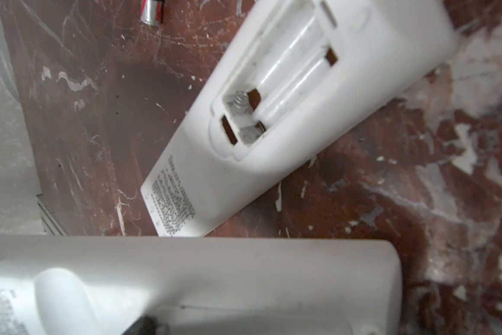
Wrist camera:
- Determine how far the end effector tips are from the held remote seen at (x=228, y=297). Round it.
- 2 centimetres
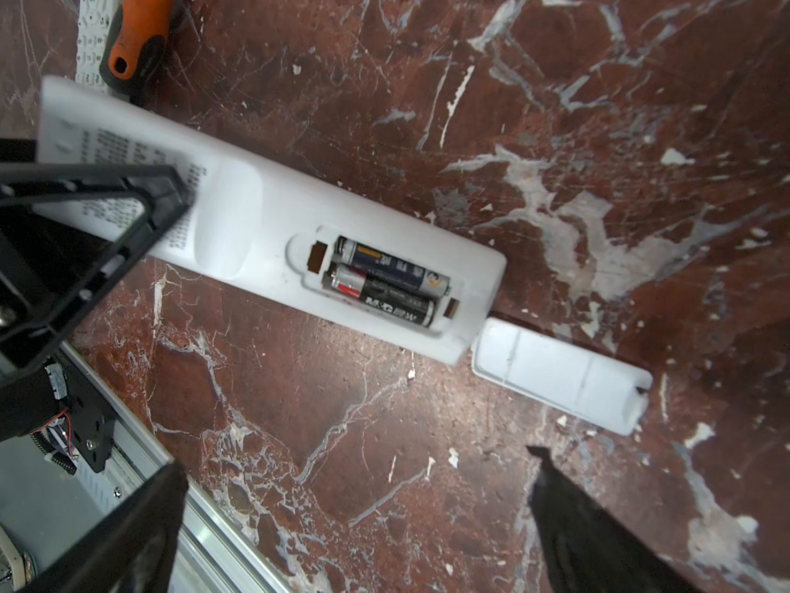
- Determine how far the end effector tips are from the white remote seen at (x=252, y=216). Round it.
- 9 centimetres
